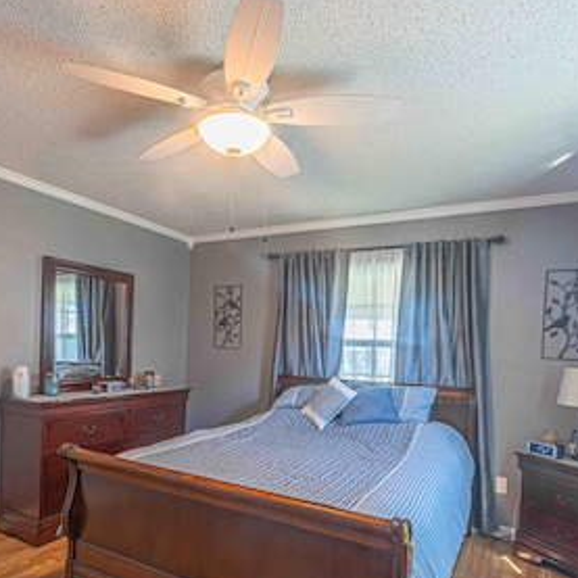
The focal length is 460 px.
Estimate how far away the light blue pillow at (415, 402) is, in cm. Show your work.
Endpoints: (398, 397), (437, 397)
Real span ≈ 28.1 cm
Apparent span = 437 - 398 = 39 px
Distance = focal length × real span / apparent span = 460 × 28.1 / 39 = 331.4 cm
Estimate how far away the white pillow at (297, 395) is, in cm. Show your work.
Endpoints: (271, 407), (317, 386)
Real span ≈ 41.6 cm
Apparent span = √((317 - 271)² + (407 - 386)²) = 51 px
Distance = focal length × real span / apparent span = 460 × 41.6 / 51 = 375.2 cm
